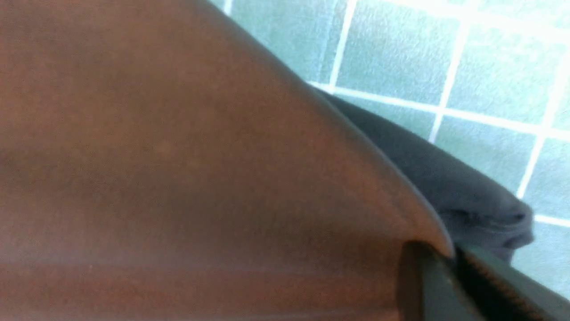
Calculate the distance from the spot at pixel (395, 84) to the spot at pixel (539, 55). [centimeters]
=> 6.0 centimeters
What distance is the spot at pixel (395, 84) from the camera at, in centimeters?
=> 16.6 centimeters
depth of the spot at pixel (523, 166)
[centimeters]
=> 17.6 centimeters
